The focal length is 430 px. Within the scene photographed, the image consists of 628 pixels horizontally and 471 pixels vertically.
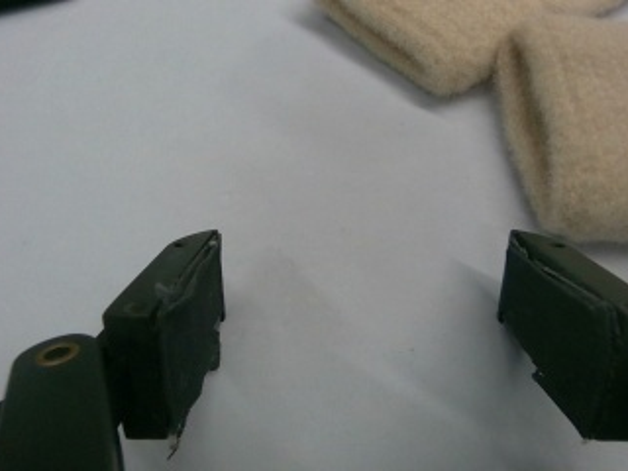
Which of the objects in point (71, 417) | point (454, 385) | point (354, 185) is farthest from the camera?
point (354, 185)

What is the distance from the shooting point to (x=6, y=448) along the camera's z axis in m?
0.048

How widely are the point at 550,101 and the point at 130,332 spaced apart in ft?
0.371

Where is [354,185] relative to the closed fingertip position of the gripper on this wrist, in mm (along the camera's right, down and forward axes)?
(-2, -20, 0)

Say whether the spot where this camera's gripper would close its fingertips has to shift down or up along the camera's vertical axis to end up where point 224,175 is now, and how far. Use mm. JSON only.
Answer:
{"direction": "up", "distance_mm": 23}

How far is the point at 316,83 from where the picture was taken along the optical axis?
148 mm

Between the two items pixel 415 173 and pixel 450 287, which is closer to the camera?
pixel 450 287

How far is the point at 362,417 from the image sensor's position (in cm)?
9.8

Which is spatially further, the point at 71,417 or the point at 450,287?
the point at 450,287

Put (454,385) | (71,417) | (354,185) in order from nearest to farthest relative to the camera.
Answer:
(71,417), (454,385), (354,185)

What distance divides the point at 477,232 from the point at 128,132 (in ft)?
0.338

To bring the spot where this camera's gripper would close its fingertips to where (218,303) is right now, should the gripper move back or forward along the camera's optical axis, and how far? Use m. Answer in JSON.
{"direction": "back", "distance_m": 0.022}

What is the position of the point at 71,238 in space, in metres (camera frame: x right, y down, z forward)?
(-0.057, 0.001, 0.102)

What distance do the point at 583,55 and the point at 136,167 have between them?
0.126 meters

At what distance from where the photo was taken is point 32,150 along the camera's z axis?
4.80 inches

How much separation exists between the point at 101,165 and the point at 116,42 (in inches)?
2.74

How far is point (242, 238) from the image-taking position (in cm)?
10.7

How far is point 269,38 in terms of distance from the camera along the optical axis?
0.160m

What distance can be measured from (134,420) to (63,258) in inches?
2.01

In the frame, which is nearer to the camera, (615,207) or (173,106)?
(615,207)

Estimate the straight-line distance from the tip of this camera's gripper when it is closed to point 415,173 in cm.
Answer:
3.5

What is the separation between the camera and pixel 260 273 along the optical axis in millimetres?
108

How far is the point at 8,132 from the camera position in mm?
127

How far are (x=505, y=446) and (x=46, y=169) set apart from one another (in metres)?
0.129

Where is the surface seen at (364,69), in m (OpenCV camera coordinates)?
(0.018, -0.059, 0.151)

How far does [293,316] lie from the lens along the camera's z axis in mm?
109

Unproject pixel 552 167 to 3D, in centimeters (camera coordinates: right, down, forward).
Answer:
(6.0, -1.7, 10.5)
